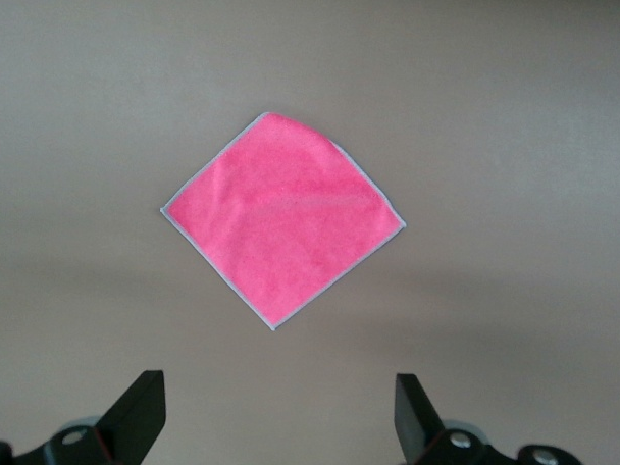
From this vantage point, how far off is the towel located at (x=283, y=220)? ~0.536 metres
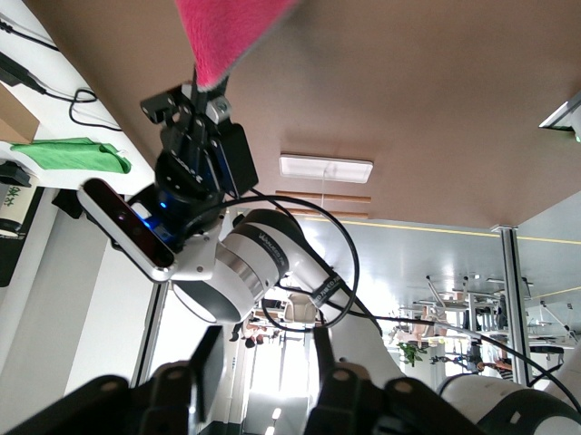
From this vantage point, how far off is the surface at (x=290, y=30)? ~0.547 metres
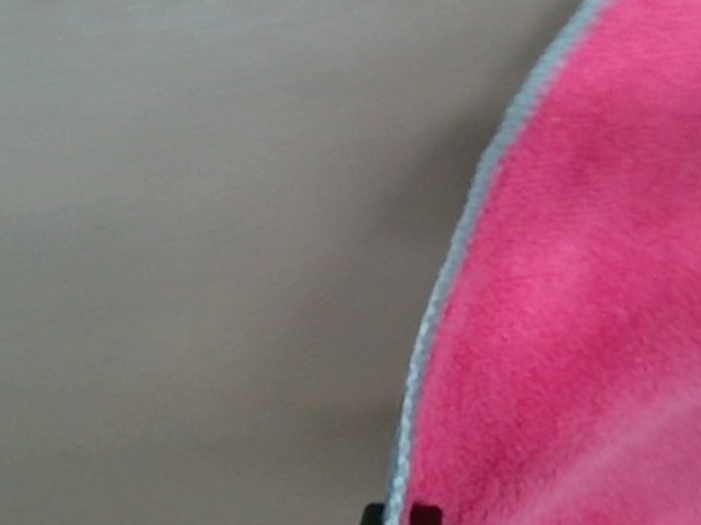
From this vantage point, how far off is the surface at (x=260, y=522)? ~0.244 metres
